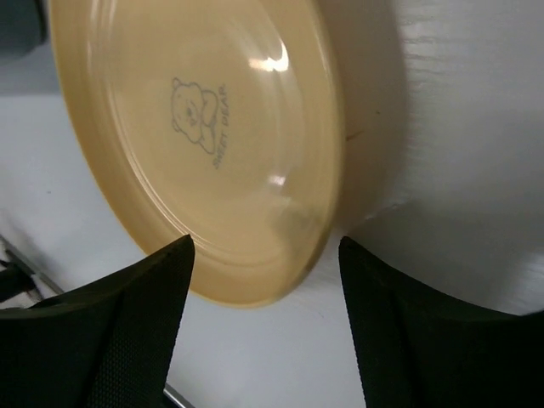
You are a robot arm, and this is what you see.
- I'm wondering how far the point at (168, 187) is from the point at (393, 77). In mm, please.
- roughly 157 millimetres
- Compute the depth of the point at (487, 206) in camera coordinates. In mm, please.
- roughly 107 millimetres
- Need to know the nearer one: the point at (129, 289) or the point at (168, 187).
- the point at (129, 289)
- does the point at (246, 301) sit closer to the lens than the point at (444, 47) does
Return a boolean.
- false
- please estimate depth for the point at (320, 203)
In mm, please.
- roughly 141 millimetres
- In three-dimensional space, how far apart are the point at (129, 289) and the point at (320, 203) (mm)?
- roughly 81 millimetres
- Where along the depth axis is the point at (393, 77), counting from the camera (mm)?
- roughly 110 millimetres
